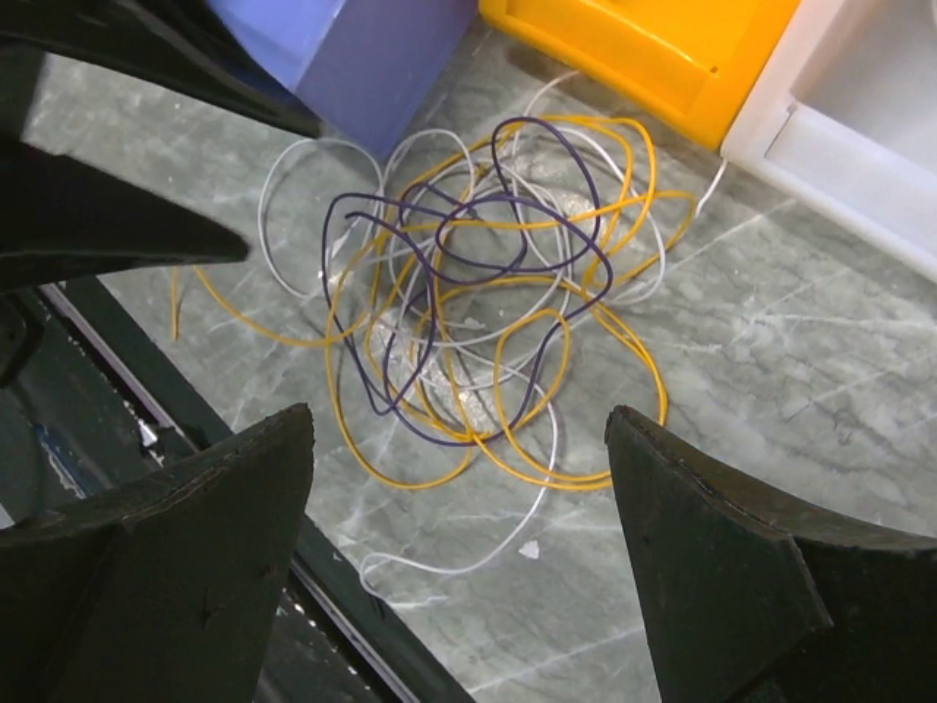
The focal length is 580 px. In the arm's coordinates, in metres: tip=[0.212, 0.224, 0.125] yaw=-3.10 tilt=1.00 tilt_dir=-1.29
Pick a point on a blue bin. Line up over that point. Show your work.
Blue bin: at (362, 62)
Going straight down, the gripper lands at: (562, 408)
Gap right in the image ~ -0.070 m
Gap up in the image ~ 0.145 m
Image right, in the arm's axes = (cos(yaw), sin(yaw)) = (cos(-3.10), sin(-3.10)) = (-0.999, -0.042)
Image up, in the arm's axes = (-sin(yaw), cos(yaw)) = (0.042, -0.999)
Move = gap right * image right + gap up * image up = -0.070 * (-0.999, -0.042) + 0.145 * (0.042, -0.999) = (0.076, -0.142) m
Target = tip + move = (0.212, 0.224) + (0.076, -0.142) = (0.288, 0.082) m
Length of the move = sqrt(0.076**2 + (-0.142)**2) = 0.161 m
Lined up already (within 0.02 m)? 0.161 >= 0.02, so no
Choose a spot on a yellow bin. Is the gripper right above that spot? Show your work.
Yellow bin: at (688, 57)
Going straight down, the gripper lands at: (562, 408)
Gap right in the image ~ 0.058 m
Gap up in the image ~ 0.127 m
Image right, in the arm's axes = (cos(yaw), sin(yaw)) = (cos(-3.10), sin(-3.10)) = (-0.999, -0.042)
Image up, in the arm's axes = (-sin(yaw), cos(yaw)) = (0.042, -0.999)
Move = gap right * image right + gap up * image up = 0.058 * (-0.999, -0.042) + 0.127 * (0.042, -0.999) = (-0.053, -0.129) m
Target = tip + move = (0.212, 0.224) + (-0.053, -0.129) = (0.159, 0.095) m
Length of the move = sqrt((-0.053)**2 + (-0.129)**2) = 0.139 m
Lined up (within 0.02 m)? 0.139 >= 0.02, so no
